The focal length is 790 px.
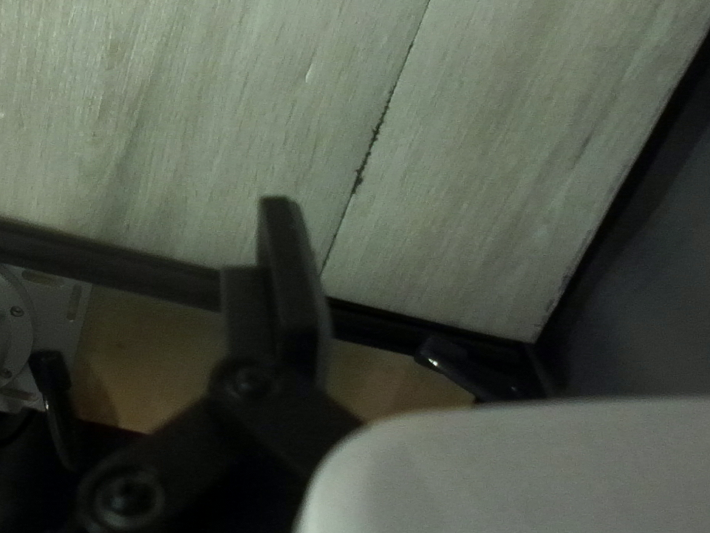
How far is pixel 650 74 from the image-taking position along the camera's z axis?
0.506 metres

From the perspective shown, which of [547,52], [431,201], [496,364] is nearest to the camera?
[547,52]

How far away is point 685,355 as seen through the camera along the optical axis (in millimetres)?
555

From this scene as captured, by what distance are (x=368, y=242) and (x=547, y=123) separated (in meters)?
0.131

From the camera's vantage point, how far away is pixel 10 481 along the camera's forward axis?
599mm

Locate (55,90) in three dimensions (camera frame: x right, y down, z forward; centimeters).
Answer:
(-17.9, -10.6, 45.2)

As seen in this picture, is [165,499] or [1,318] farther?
[1,318]

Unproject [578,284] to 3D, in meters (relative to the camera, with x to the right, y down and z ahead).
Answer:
(0.147, 0.011, 0.579)

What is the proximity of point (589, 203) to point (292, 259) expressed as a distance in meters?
0.449

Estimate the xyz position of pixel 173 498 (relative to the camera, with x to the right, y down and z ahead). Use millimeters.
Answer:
(-22, 29, 98)

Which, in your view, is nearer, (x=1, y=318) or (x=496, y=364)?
(x=1, y=318)

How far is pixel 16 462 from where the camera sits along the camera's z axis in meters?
0.609

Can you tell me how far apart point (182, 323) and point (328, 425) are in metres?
0.467

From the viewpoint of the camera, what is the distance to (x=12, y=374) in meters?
0.552

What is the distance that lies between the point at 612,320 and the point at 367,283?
168 millimetres

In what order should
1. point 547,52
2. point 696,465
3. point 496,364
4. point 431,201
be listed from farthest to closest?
point 496,364
point 431,201
point 547,52
point 696,465

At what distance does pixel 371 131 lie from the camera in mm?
498

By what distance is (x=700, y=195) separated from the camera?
1.862 feet

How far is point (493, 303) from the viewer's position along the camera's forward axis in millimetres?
578

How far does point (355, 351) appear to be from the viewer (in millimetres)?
582

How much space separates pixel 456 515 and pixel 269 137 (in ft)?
1.404
